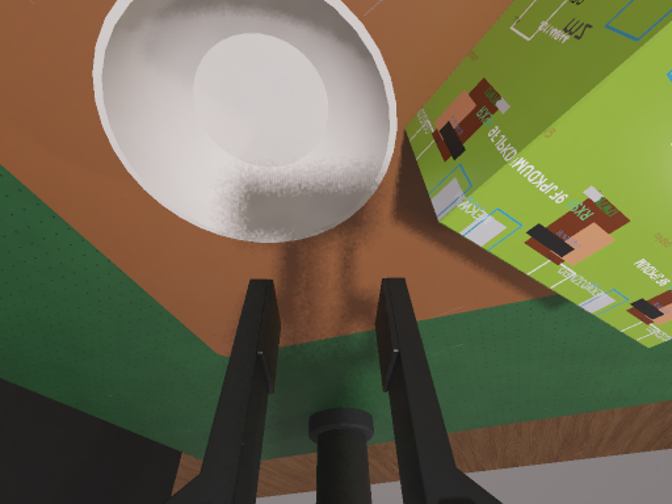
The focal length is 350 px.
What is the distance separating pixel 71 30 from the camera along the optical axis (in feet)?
0.49

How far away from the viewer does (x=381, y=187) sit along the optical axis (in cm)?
21.0

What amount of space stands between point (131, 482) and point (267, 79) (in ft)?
2.31

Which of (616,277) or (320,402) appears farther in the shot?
(320,402)

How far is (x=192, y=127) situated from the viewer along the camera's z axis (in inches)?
6.84

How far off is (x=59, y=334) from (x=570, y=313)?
46.4 centimetres

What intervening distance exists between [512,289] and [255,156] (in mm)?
226

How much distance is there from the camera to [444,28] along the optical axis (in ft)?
0.50

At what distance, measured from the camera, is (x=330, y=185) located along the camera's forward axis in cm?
18.7

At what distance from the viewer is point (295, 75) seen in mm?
160

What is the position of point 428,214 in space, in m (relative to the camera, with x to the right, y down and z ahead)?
(0.060, -0.024, 0.226)

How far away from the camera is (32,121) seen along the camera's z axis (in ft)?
0.58

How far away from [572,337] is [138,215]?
398mm

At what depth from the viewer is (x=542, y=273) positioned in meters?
0.15

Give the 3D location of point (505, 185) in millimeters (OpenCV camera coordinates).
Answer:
(57, -22, 118)

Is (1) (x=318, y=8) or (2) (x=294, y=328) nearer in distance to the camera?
(1) (x=318, y=8)

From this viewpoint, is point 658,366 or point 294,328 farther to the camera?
point 658,366
